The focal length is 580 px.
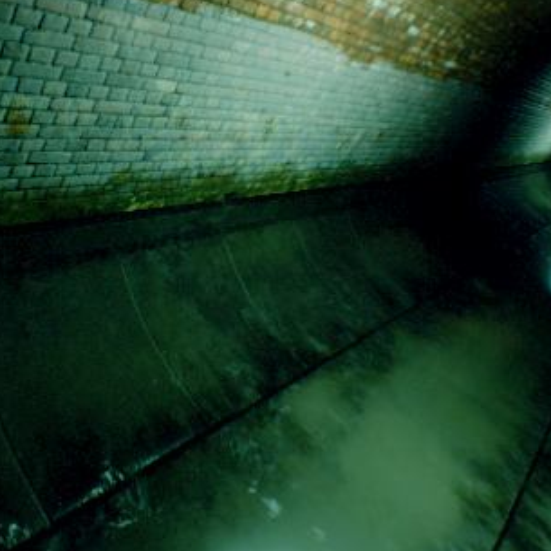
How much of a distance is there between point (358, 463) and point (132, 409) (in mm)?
1823

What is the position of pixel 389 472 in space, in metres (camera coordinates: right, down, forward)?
(0.78, 1.37, 4.75)

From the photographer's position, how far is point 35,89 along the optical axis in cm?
278

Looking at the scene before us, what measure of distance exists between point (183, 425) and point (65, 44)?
2.40m

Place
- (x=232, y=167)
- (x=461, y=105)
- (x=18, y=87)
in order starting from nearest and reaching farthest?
1. (x=18, y=87)
2. (x=232, y=167)
3. (x=461, y=105)

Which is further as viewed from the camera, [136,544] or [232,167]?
[232,167]

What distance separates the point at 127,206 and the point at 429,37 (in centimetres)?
384

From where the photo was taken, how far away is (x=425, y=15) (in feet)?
18.2

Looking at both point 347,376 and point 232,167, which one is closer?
point 232,167

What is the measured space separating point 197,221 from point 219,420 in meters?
1.66

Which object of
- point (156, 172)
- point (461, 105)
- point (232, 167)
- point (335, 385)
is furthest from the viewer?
point (461, 105)

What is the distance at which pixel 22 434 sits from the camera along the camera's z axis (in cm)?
309

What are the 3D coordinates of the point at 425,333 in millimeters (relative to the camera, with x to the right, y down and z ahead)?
(1589, 557, 6897)

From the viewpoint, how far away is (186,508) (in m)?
3.54

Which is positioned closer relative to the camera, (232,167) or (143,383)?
(143,383)

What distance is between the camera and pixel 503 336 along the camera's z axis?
7938mm

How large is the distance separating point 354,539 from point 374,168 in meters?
4.80

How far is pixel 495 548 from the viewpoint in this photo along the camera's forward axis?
4642mm

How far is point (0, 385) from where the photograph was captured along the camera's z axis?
3153 mm

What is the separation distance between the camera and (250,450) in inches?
163

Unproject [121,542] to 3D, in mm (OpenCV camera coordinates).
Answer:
(-806, 1325, 3178)

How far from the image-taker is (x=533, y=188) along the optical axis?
16.7m

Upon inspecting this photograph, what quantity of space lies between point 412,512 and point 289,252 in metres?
2.45
